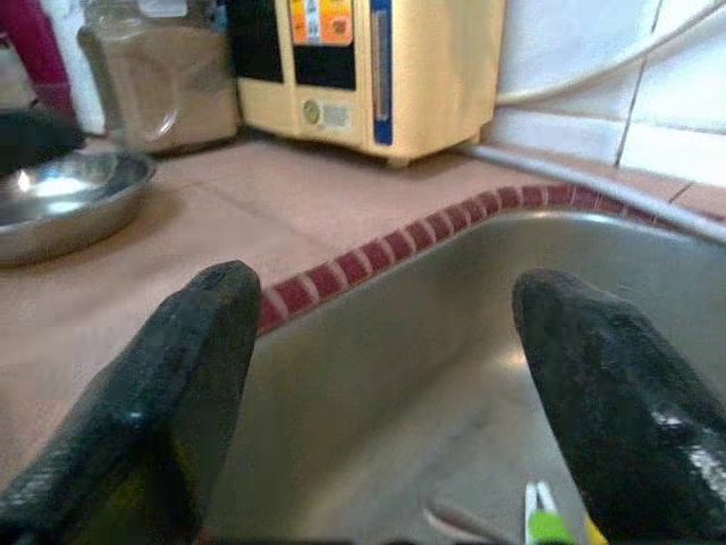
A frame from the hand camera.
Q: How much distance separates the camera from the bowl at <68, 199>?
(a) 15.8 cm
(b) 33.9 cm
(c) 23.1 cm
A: (b) 33.9 cm
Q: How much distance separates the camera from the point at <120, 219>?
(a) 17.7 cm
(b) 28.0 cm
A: (b) 28.0 cm
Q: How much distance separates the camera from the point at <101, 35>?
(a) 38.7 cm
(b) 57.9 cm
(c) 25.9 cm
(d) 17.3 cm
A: (a) 38.7 cm
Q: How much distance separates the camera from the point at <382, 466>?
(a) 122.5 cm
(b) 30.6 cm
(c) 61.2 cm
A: (b) 30.6 cm
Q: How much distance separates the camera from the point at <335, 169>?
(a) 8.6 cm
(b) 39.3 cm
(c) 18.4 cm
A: (b) 39.3 cm
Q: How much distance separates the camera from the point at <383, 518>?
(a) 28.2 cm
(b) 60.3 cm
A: (a) 28.2 cm
